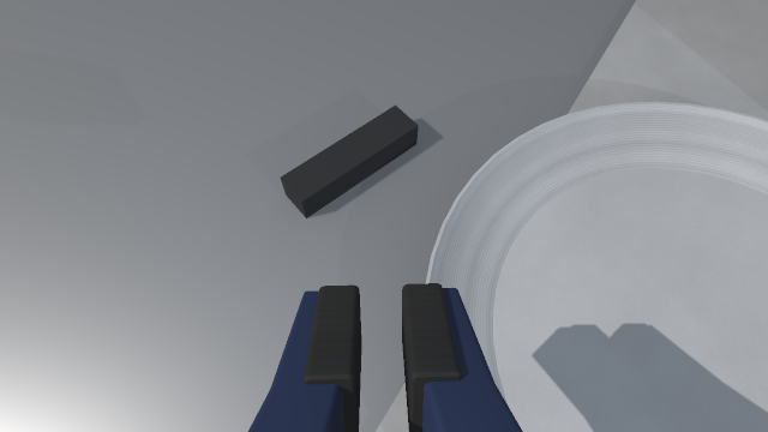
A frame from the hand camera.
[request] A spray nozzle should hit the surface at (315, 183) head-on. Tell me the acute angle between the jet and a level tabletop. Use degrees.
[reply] 89°
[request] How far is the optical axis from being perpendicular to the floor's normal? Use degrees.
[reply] 59°
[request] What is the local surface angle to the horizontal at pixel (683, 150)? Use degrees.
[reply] 25°
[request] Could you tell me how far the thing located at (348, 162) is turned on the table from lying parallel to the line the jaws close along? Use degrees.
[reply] 38°
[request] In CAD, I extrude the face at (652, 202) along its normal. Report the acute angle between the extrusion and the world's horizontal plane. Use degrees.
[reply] 90°
